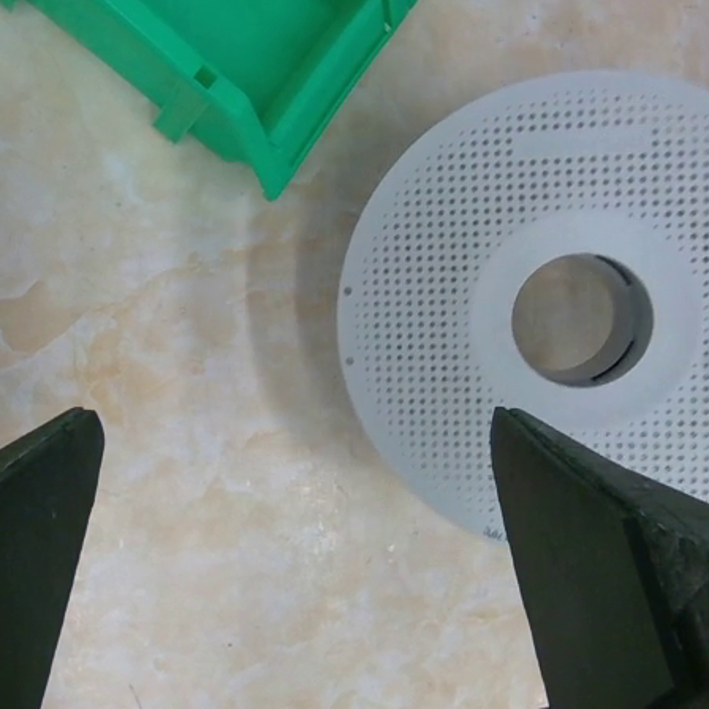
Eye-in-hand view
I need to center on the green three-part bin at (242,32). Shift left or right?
left
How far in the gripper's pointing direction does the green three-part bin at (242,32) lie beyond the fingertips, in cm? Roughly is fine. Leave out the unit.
25
